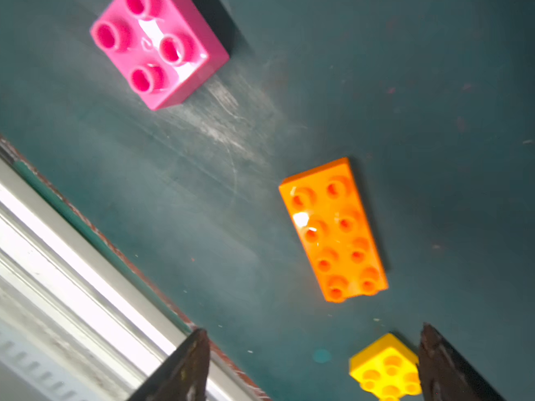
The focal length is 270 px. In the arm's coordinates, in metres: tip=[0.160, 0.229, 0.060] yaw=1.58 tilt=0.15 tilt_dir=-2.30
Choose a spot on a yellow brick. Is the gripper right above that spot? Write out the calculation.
Yellow brick: at (387, 369)
Where the gripper would land: (321, 276)
Offset right in the image ≈ 0.037 m
Offset up in the image ≈ -0.058 m
Image right, in the arm's axes = (cos(yaw), sin(yaw)) = (cos(1.58), sin(1.58)) = (-0.009, 1.000)
Image up, in the arm's axes = (-sin(yaw), cos(yaw)) = (-1.000, -0.009)
Move = offset right · image right + offset up · image up = 0.037 · (-0.009, 1.000) + (-0.058) · (-1.000, -0.009) = (0.058, 0.038) m
Target = tip + move = (0.160, 0.229) + (0.058, 0.038) = (0.218, 0.267) m
Length of the move = √(0.058² + 0.038²) = 0.069 m
Lined up (within 0.02 m)? 0.069 ≥ 0.02, so no
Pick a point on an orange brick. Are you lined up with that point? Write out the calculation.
Orange brick: at (333, 229)
Where the gripper would land: (321, 276)
Offset right in the image ≈ 0.004 m
Offset up in the image ≈ 0.023 m
Image right, in the arm's axes = (cos(yaw), sin(yaw)) = (cos(1.58), sin(1.58)) = (-0.009, 1.000)
Image up, in the arm's axes = (-sin(yaw), cos(yaw)) = (-1.000, -0.009)
Move = offset right · image right + offset up · image up = 0.004 · (-0.009, 1.000) + 0.023 · (-1.000, -0.009) = (-0.023, 0.004) m
Target = tip + move = (0.160, 0.229) + (-0.023, 0.004) = (0.137, 0.233) m
Length of the move = √((-0.023)² + 0.004²) = 0.023 m
Lined up (within 0.02 m)? 0.023 ≥ 0.02, so no
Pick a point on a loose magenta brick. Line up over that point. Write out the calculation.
Loose magenta brick: at (160, 36)
Where the gripper would land: (321, 276)
Offset right in the image ≈ -0.058 m
Offset up in the image ≈ 0.095 m
Image right, in the arm's axes = (cos(yaw), sin(yaw)) = (cos(1.58), sin(1.58)) = (-0.009, 1.000)
Image up, in the arm's axes = (-sin(yaw), cos(yaw)) = (-1.000, -0.009)
Move = offset right · image right + offset up · image up = -0.058 · (-0.009, 1.000) + 0.095 · (-1.000, -0.009) = (-0.094, -0.059) m
Target = tip + move = (0.160, 0.229) + (-0.094, -0.059) = (0.066, 0.170) m
Length of the move = √((-0.094)² + (-0.059)²) = 0.111 m
Lined up before moving (within 0.02 m)? 0.111 ≥ 0.02, so no
